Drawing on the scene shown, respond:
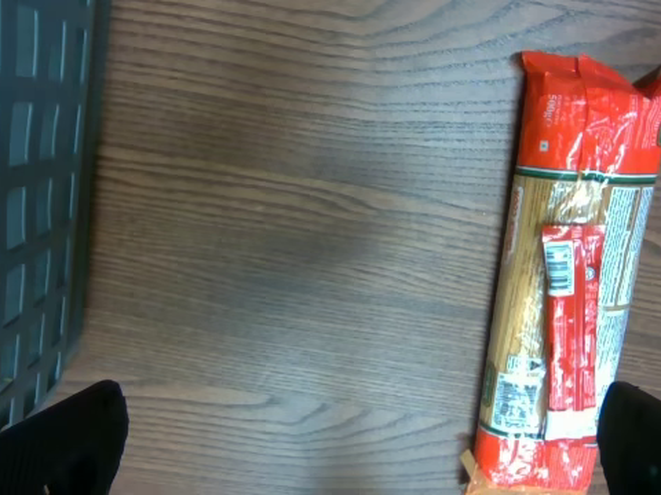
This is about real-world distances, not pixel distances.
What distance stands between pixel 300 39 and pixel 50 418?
24.3 cm

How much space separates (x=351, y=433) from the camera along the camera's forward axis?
338mm

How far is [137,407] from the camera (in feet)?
1.12

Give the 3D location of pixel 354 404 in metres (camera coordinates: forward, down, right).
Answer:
(0.331, 0.117, 0.018)

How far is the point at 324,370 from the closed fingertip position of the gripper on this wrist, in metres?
0.24

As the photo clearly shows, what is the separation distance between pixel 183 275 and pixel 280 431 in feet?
0.45

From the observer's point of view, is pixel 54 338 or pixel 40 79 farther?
pixel 54 338

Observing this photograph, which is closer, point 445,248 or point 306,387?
point 445,248

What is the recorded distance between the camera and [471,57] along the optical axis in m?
0.26

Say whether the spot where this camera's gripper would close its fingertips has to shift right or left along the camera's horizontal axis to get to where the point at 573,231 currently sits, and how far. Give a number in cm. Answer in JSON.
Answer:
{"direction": "right", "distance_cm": 13.5}

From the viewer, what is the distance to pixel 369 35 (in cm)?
26.2

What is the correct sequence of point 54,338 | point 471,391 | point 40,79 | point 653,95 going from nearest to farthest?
point 40,79 → point 653,95 → point 54,338 → point 471,391

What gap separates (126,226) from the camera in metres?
0.30

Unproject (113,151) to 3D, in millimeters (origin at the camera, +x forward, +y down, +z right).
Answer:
(289, -60, -136)

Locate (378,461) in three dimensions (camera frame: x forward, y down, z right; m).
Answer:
(0.343, 0.166, 0.037)

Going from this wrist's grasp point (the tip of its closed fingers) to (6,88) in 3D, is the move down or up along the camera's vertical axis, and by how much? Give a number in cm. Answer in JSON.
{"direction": "up", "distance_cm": 9.9}

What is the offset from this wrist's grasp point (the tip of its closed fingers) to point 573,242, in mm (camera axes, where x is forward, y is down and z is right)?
(153, -37, 135)

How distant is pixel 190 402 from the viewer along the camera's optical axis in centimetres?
33.7

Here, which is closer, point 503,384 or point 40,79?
point 40,79

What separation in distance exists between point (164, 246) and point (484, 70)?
9.15 inches

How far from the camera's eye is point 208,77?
27.4cm

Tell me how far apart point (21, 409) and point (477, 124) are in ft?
1.01

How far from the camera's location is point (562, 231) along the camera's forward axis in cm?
24.8

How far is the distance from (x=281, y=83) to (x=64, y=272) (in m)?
0.18

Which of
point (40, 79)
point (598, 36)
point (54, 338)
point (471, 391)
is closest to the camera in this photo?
point (40, 79)

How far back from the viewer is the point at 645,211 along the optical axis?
251 millimetres

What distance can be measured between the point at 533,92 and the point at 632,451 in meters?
0.23
